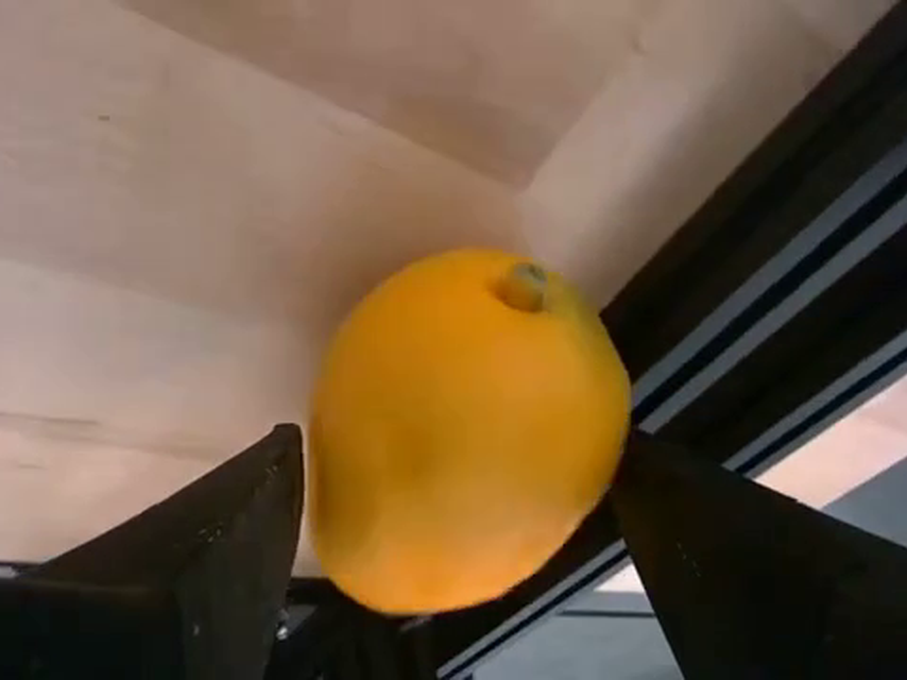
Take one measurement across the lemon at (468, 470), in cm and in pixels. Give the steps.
Actual size ≈ 6.1 cm
Edges: (468, 250), (468, 607)
Apparent size = 607 − 250 = 357 px
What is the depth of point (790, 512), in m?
0.072
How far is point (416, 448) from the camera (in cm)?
9.3
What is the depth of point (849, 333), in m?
0.134
